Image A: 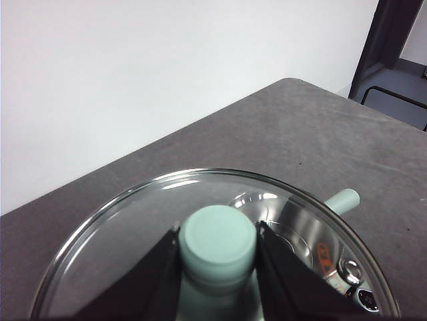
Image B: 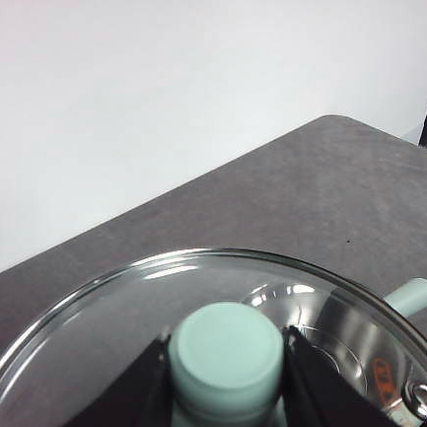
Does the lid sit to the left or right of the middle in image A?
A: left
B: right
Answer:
A
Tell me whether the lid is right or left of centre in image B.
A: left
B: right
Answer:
A
